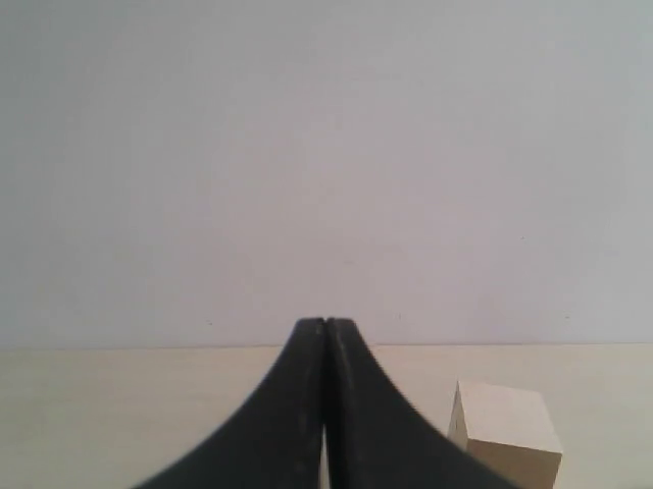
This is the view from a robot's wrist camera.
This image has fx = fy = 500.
(1) Range to point 183,52? Measure in mm. No need to be exact.
Solution: 525
(2) Tell me the distance from the camera to point 18,40. Measure in mm. No need to be exact.
Solution: 497
(3) How far away does point 40,240 sit from the point where this was shot? Measure in mm. No need to be exact.
Solution: 574
(4) Which of point 601,279 or point 564,63 is the shorter distance from the camera?
Solution: point 564,63
(5) Please determine how far apart point 16,346 and point 601,279 are. Measure in mm. No need to be exact.
Solution: 770
(6) Quick one: depth of point 16,346? Measure in mm. No need to be exact.
Solution: 618
(7) From the viewpoint of this shot, is point 324,112 under 300 mm away?
Solution: Nope
